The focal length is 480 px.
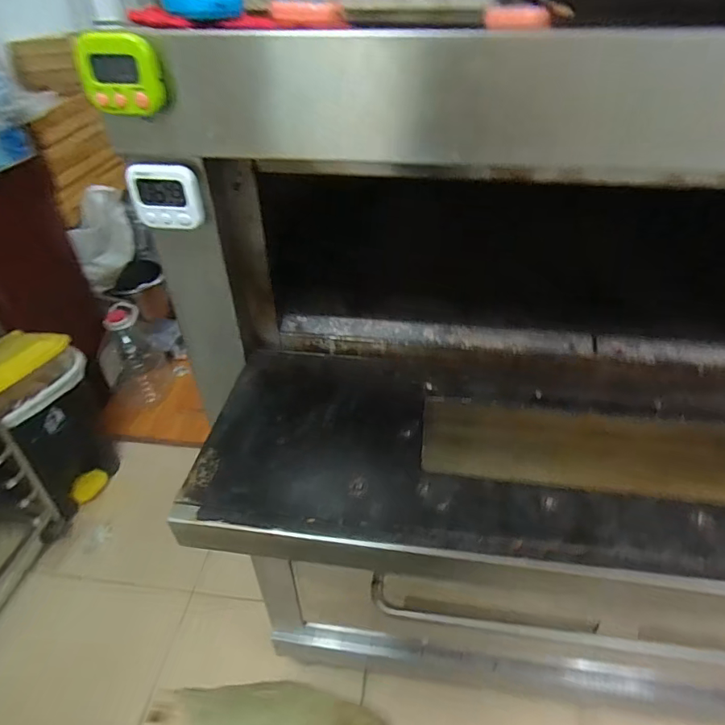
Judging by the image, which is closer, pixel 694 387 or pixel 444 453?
pixel 444 453

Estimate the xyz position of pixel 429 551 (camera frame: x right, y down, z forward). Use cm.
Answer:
(6.1, 17.2, 43.3)

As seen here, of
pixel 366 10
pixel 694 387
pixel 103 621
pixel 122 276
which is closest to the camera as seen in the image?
pixel 366 10

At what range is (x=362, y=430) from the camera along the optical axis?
534mm

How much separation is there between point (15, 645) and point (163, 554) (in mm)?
497

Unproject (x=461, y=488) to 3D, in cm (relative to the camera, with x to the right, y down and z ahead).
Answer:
(10.0, 12.7, 47.8)

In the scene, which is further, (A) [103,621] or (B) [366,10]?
(A) [103,621]

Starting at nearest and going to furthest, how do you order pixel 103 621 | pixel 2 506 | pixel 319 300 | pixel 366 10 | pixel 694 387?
1. pixel 366 10
2. pixel 694 387
3. pixel 319 300
4. pixel 2 506
5. pixel 103 621

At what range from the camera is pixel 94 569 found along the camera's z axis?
1.693 m

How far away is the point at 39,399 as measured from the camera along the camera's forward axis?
148.7cm

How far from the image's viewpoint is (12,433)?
4.598 feet

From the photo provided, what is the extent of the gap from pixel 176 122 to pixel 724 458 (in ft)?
3.116

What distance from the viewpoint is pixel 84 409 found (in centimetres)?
170.8

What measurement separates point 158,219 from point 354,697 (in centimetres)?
131.3

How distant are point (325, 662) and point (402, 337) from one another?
1084 mm

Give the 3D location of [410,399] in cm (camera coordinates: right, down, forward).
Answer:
(5.8, 4.5, 57.3)

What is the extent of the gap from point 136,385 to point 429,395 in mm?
1892

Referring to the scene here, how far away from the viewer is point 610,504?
1.532ft

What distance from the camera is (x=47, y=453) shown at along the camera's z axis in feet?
5.097

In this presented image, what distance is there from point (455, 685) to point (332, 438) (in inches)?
38.92

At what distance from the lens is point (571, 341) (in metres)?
0.640

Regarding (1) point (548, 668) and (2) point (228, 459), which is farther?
(1) point (548, 668)

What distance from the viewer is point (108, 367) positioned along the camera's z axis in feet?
6.778
